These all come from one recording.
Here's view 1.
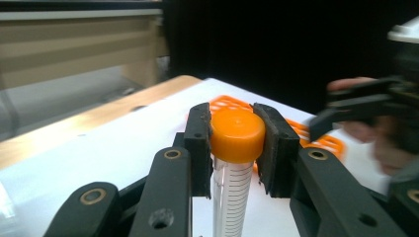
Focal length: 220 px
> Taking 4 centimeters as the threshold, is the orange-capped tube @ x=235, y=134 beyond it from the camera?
Yes.
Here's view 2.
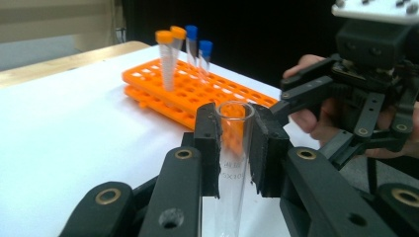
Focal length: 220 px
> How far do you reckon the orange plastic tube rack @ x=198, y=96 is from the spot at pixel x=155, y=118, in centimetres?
About 7.8 centimeters.
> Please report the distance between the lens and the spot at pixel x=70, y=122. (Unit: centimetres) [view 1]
Roughly 44.3 centimeters.
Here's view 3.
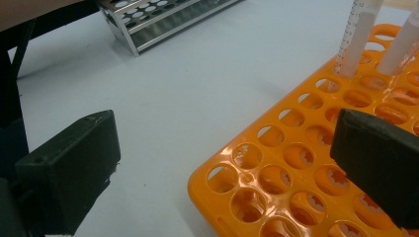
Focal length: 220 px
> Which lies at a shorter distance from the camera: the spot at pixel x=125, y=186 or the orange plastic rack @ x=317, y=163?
Looks like the orange plastic rack @ x=317, y=163.
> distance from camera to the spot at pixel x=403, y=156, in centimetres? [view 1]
Estimated at 22.3 centimeters.
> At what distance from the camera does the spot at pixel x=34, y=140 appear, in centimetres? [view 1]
About 38.7 centimeters.
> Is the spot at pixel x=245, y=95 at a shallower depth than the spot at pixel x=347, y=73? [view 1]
Yes.
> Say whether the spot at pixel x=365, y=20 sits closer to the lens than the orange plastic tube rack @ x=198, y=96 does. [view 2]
Yes.
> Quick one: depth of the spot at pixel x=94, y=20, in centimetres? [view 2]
The spot at pixel x=94, y=20 sits about 158.1 centimeters away.
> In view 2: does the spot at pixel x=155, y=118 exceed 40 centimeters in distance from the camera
No.
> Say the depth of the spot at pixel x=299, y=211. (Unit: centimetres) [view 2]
About 7.1 centimeters.
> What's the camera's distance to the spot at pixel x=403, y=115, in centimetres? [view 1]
The camera is 19.6 centimeters from the spot at pixel x=403, y=115.
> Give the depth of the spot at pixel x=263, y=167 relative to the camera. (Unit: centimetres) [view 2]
It's roughly 8.3 centimeters from the lens.
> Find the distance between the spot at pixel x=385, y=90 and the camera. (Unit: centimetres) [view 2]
Somewhere near 16.6 centimeters.
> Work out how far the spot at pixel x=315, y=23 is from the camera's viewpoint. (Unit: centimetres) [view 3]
31.8 centimeters, roughly.
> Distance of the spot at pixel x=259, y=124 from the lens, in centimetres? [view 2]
Depth: 8.9 centimeters.
